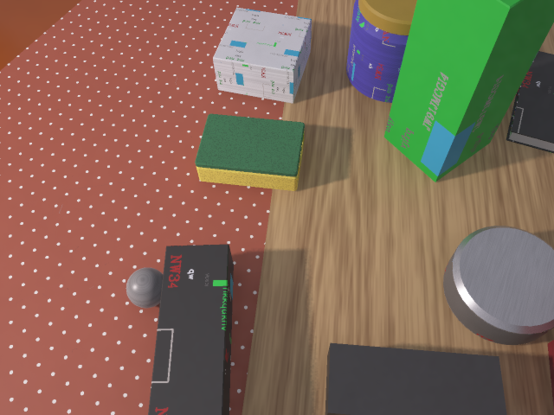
what is distance of the point at [207, 209] to the camera
Answer in inches.
17.5 in

Q: distance between the sponge located at [251, 152] and the can located at [502, 284], in inches?
8.7 in

Say whether the can located at [502, 284] is located less than 30 in from the camera that shot this. (yes/no)
yes

